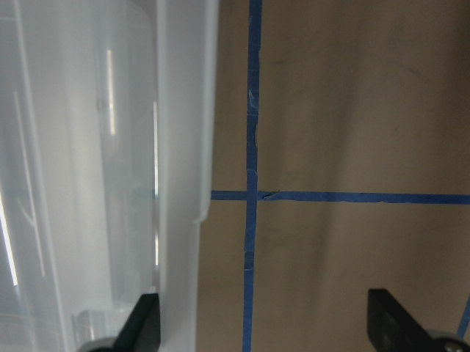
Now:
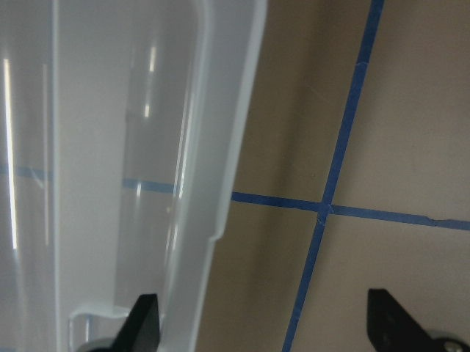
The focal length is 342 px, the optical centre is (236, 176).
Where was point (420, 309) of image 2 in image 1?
out of view
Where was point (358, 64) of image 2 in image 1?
out of view
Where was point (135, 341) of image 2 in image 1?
on the gripper
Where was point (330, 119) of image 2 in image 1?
out of view
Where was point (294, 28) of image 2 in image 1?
out of view
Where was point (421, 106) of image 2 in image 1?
out of view
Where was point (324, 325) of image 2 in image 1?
out of view
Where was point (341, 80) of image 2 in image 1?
out of view
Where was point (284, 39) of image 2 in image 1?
out of view
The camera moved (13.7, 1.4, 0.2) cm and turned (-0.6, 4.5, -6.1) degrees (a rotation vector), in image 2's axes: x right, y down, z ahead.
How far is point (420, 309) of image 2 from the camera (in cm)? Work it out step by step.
In image 1: out of view, so can't triangulate
Depth ≈ 38.4 cm
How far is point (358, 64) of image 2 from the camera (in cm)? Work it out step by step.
In image 1: out of view, so can't triangulate
Depth ≈ 28.6 cm
